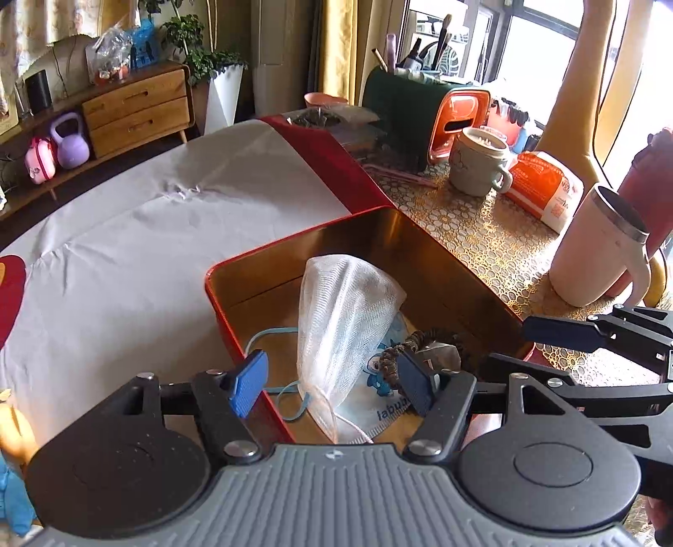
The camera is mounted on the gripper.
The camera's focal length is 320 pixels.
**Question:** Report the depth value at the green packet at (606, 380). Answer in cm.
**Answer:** There isn't a green packet in this view.

**Question:** Do you see a white tumbler anywhere?
**Answer:** yes

**Question:** Of the two, the spot at (168, 369) and the spot at (564, 85), which is closest to the camera?
**Answer:** the spot at (168, 369)

**Question:** Looking at this photo, what's the depth of the spot at (360, 288)? Answer in cm.
**Answer:** 23 centimeters

**Question:** Locate a pale mug and estimate the distance from the camera (cm).
**Answer:** (479, 162), 37 centimeters

**Question:** Point to an orange packet, then give the depth in cm.
**Answer:** (542, 185), 38 centimeters

